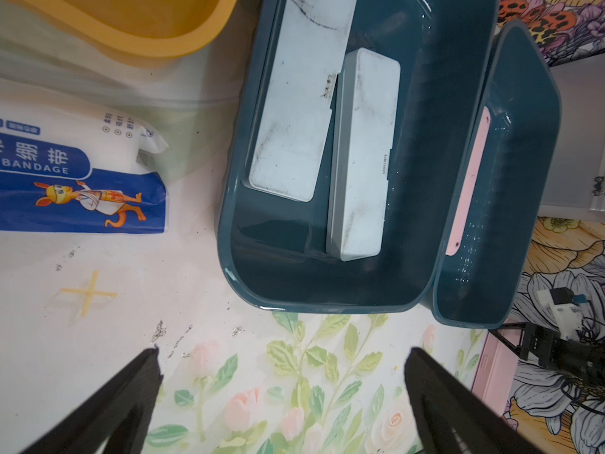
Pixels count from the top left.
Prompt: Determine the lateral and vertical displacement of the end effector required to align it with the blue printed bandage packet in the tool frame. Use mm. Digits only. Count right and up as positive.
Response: -131, +52

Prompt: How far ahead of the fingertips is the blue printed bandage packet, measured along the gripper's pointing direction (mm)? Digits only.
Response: 70

